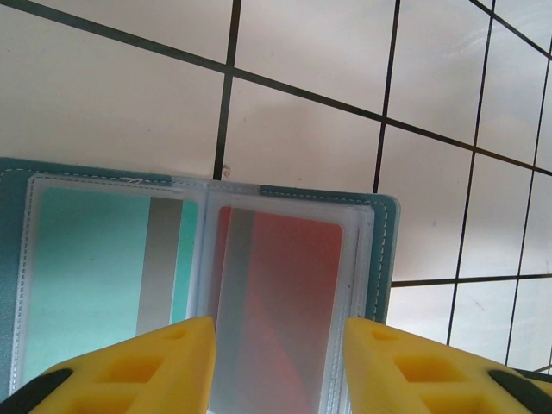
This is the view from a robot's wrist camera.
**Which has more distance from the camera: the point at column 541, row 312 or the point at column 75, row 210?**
point at column 541, row 312

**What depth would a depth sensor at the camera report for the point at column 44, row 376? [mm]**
62

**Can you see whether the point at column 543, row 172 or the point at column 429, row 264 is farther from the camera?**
point at column 543, row 172

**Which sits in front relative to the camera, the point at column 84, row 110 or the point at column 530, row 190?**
point at column 84, row 110

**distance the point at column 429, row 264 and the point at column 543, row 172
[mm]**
180

